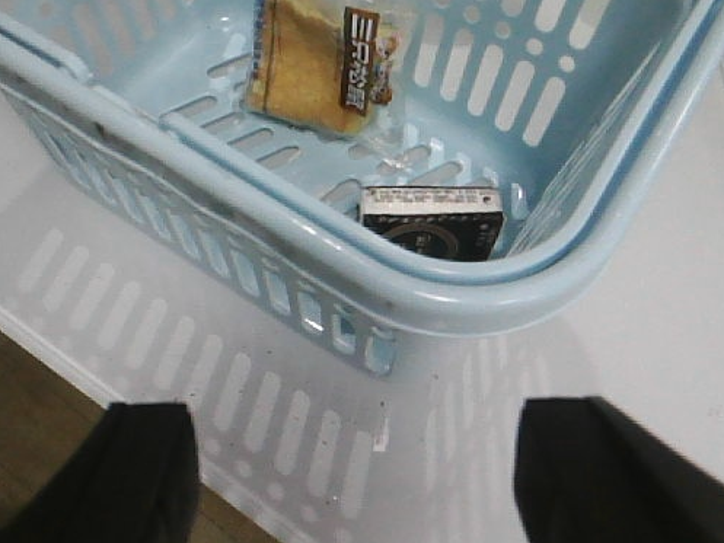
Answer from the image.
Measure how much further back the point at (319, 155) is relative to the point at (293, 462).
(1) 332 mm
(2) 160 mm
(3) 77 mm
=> 3
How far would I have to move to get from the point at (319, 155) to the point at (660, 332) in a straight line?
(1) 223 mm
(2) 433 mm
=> 1
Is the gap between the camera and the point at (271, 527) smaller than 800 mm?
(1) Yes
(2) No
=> 1
